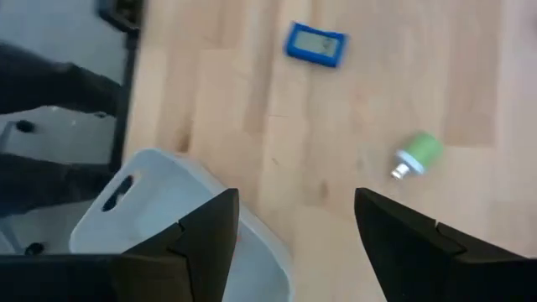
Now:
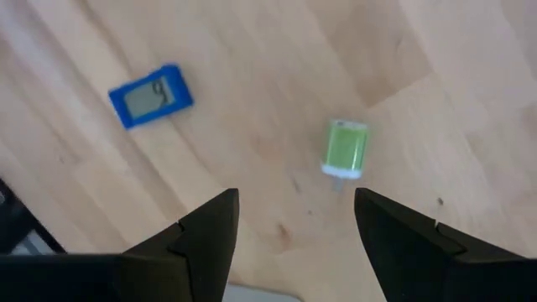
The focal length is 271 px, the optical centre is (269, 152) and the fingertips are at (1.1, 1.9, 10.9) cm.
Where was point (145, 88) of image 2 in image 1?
[317, 37]
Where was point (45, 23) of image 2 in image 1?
out of view
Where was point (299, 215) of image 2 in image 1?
[346, 185]
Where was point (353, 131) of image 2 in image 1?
[432, 136]
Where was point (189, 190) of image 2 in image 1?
[281, 121]
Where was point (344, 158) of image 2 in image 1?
[419, 152]
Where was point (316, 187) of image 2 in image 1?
[372, 171]
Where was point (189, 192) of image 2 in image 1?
[280, 122]
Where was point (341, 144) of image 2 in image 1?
[421, 142]
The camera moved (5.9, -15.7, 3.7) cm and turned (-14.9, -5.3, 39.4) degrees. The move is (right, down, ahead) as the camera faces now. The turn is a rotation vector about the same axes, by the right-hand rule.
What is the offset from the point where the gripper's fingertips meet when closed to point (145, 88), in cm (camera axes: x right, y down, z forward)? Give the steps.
Same point in image 1: (317, 37)
Lens distortion: small
With the camera's turn undone = (317, 37) rotated by (14.9, 5.3, -39.4) degrees = (226, -69)
Parallax in y = -69 - 88 = -157 px
Pixels from centre = -69 - 152 = -221 px
Depth = (focal length * move down - pixels from centre * move ahead) / parallax = (271 * (-15.7) - (-221) * 3.7) / (-157) = (-4254.7 - (-817.7)) / (-157) = -3437 / (-157) = 21.9 cm
Right of the camera = (x - centre x) * depth / focal length = (145 - 269) * 21.9 / 271 = -10.0 cm
Down from the camera = (y - centre y) * depth / focal length = (88 - 152) * 21.9 / 271 = -5.2 cm
From the fingertips = (right, down, depth) - fingertips = (-10.0, -5.2, 21.9) - (1.1, 1.9, 10.9) = (-11.1, -7.1, 11.0) cm
Between the fingers? no
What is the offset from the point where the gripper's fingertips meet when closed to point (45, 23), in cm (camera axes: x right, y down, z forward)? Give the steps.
Same point in image 1: out of view, so can't triangulate
Depth by eye: about 22.8 cm
Right of the camera: about -19.1 cm
Down from the camera: about -11.0 cm
From the fingertips = (right, down, depth) - fingertips = (-19.1, -11.0, 22.8) - (1.1, 1.9, 10.9) = (-20.2, -12.9, 11.9) cm
Between the fingers? no
